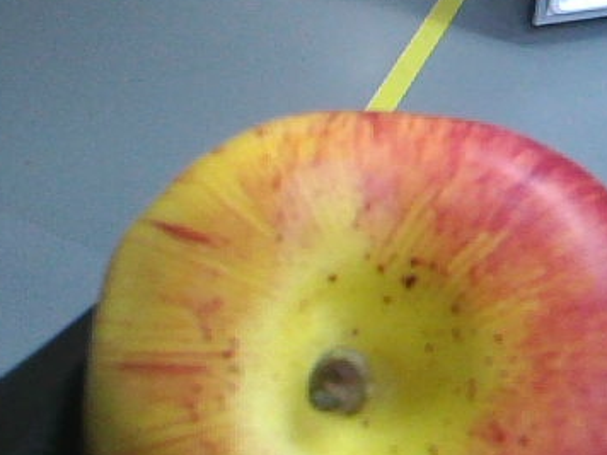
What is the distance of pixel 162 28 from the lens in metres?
1.88

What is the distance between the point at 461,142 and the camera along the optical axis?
0.10 m

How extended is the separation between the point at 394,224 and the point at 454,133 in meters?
0.01

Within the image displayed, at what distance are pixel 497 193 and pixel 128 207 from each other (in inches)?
60.31

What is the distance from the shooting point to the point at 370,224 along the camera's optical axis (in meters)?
0.09

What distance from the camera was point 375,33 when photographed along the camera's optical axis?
1.81 meters

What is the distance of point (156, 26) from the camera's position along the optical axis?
6.194 ft

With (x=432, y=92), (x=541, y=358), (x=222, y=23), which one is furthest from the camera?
(x=222, y=23)

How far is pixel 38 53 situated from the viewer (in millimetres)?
1871

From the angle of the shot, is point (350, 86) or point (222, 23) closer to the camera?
point (350, 86)

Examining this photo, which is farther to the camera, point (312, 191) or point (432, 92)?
point (432, 92)

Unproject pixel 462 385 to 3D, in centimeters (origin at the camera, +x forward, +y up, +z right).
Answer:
(8.9, -1.7, 1.7)

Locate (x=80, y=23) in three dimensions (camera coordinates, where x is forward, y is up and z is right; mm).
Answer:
(1922, 464, -501)

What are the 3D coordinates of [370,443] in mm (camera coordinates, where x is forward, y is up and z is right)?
(89, -22, 7)

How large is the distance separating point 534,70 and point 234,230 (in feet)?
5.57

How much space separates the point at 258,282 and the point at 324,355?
11 millimetres

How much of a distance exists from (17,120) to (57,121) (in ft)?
0.27

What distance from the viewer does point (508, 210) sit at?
0.305 ft

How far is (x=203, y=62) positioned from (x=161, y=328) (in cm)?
176.3

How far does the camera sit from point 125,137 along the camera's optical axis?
5.563ft

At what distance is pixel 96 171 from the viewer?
1.65 meters

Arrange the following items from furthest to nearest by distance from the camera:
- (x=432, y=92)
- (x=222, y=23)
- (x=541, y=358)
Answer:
(x=222, y=23) > (x=432, y=92) > (x=541, y=358)

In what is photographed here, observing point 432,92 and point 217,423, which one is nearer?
point 217,423
